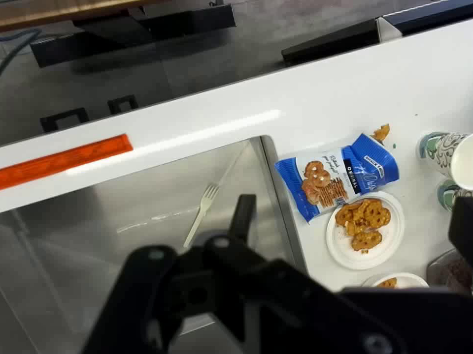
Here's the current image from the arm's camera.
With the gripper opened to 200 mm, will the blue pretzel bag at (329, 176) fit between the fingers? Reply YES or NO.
YES
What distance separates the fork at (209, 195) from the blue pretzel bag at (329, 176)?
About 313 mm, straight-line.
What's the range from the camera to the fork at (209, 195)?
About 766 mm.
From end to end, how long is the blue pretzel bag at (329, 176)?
161 mm end to end.
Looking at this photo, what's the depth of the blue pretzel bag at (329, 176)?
The depth is 557 mm.
